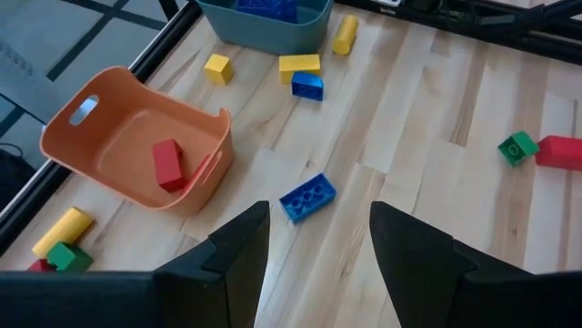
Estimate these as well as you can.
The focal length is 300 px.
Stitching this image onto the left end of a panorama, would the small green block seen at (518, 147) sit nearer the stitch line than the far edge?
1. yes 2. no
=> 1. yes
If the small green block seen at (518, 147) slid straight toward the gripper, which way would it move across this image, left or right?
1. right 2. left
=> 2. left
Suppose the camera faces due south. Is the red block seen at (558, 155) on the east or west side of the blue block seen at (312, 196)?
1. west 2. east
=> 1. west
